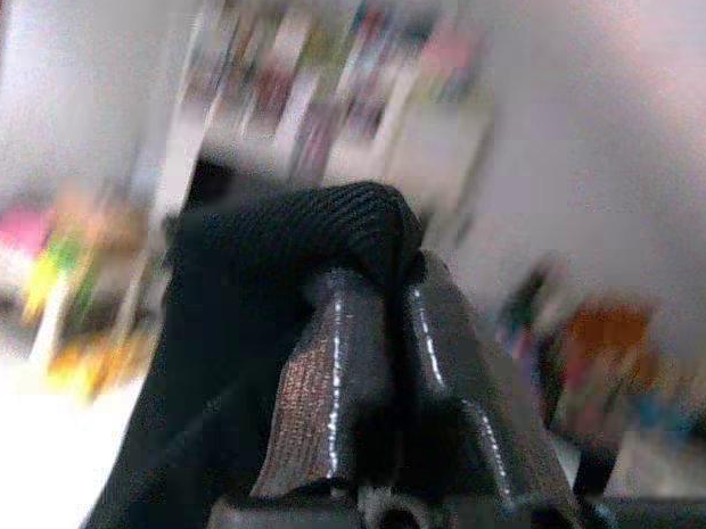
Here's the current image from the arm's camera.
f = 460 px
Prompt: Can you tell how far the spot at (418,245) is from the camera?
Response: about 3.5in

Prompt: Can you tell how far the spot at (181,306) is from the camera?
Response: about 4.0in

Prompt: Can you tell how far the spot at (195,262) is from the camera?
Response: about 3.8in

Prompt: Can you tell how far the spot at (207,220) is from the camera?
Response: about 3.7in

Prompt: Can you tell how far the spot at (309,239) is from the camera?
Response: about 3.3in

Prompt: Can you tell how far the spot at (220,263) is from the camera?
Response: about 3.7in

